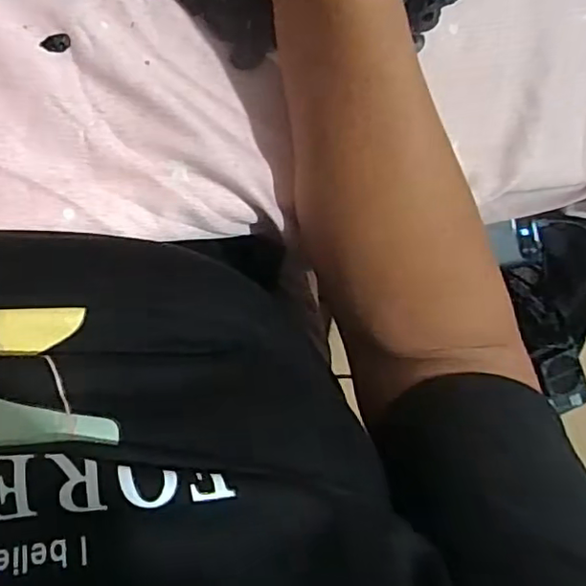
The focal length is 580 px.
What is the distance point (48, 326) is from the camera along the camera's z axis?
22.5cm

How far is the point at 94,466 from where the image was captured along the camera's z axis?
17.6 centimetres

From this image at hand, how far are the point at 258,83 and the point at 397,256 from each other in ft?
0.385

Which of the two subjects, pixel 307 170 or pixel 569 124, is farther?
pixel 569 124

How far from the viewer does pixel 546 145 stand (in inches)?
14.77

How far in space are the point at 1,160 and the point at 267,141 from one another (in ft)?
0.467

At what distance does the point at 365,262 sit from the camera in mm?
309

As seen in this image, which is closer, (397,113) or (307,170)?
(397,113)

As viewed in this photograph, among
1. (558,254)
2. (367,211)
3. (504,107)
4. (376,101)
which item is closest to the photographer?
(376,101)

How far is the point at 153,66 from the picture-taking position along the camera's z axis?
0.947 ft

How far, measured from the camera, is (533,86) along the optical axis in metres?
0.369

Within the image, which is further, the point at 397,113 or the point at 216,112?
the point at 216,112

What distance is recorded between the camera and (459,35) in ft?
1.152

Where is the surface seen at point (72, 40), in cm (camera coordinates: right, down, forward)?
(-11.3, -13.0, 27.0)

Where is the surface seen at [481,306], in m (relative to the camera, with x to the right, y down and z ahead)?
(0.090, 0.004, 0.317)

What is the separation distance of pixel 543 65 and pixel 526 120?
0.035m

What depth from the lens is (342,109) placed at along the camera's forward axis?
0.272 metres

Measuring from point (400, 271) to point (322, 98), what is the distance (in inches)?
3.68

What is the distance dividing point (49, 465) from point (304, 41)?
0.684 feet

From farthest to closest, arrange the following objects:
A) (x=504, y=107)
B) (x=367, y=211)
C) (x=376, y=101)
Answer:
(x=504, y=107) > (x=367, y=211) > (x=376, y=101)

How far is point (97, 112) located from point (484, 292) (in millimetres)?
217

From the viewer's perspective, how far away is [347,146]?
280 mm

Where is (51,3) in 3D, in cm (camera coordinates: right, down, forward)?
(-12.3, -14.9, 26.4)
